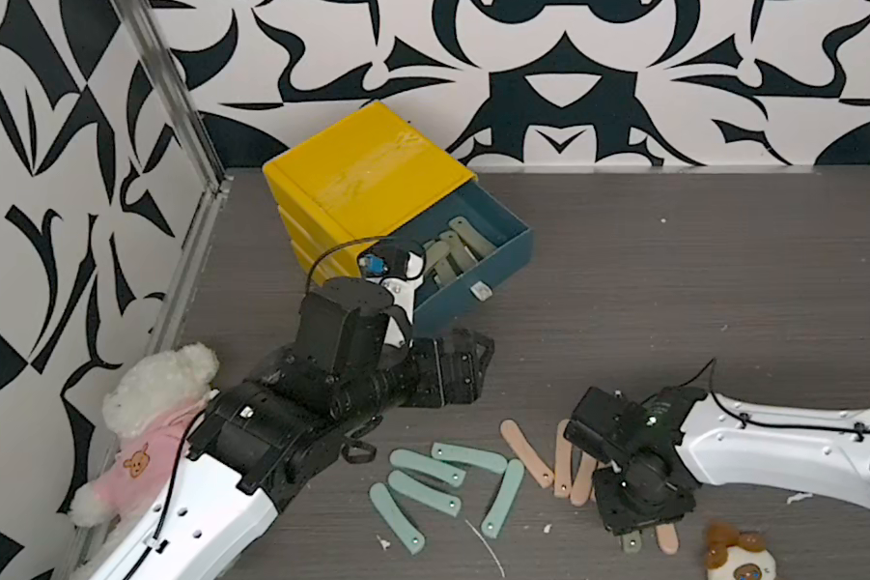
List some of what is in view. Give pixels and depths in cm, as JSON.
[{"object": "mint folding knife", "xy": [403, 459], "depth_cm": 90.7}, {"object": "mint folding knife", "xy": [413, 540], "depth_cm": 84.7}, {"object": "mint folding knife", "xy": [502, 500], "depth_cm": 87.9}, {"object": "brown white plush puppy", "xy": [741, 565], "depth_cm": 80.4}, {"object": "mint folding knife top", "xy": [493, 464], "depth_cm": 90.8}]
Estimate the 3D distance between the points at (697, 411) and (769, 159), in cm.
74.4
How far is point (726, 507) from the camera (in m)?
0.878
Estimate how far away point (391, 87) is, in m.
1.140
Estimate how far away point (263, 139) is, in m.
1.210
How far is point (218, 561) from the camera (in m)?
0.472
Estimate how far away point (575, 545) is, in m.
0.854
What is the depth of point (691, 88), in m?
1.160
